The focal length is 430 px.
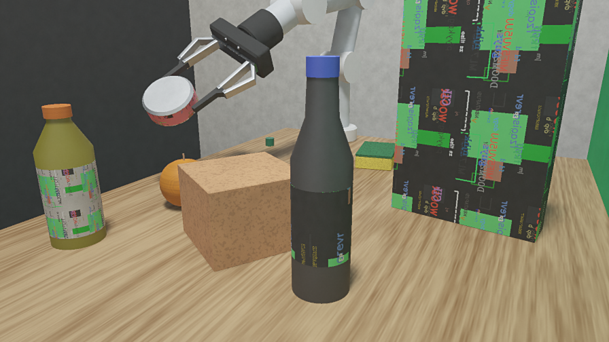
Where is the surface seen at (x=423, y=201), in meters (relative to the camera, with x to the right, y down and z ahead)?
(0.171, 0.044, 0.617)

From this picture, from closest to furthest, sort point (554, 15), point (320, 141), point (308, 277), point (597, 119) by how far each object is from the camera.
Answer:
1. point (320, 141)
2. point (308, 277)
3. point (554, 15)
4. point (597, 119)

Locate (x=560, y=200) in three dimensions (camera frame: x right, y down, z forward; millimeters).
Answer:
(402, 46, 677)

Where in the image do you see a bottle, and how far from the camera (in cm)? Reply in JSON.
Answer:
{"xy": [68, 182], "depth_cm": 50.2}

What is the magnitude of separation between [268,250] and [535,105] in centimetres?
35.4

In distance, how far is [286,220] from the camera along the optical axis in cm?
50.4

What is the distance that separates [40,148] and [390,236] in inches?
17.03

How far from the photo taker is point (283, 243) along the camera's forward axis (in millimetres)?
511

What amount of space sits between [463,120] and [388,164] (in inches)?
10.87

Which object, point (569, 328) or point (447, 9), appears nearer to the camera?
point (569, 328)

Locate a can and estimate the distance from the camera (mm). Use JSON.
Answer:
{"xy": [170, 100], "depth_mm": 686}

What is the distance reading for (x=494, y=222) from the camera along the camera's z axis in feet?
1.84

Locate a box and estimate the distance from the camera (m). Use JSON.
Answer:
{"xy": [236, 207], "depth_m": 0.467}

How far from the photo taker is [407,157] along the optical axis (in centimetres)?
61.6

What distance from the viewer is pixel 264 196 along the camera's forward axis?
1.576ft

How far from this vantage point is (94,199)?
20.89 inches

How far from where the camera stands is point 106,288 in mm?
443

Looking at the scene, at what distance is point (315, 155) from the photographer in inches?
14.85

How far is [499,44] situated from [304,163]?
0.983ft

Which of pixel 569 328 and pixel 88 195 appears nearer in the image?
pixel 569 328
